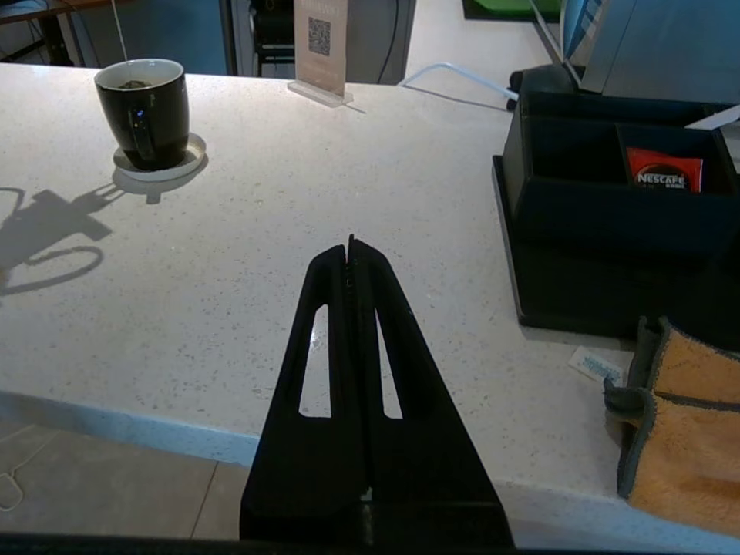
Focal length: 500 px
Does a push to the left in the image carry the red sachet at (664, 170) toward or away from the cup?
Toward.
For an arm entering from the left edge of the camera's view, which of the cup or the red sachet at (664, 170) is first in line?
The cup.
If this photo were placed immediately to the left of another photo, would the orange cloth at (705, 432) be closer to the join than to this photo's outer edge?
Yes.
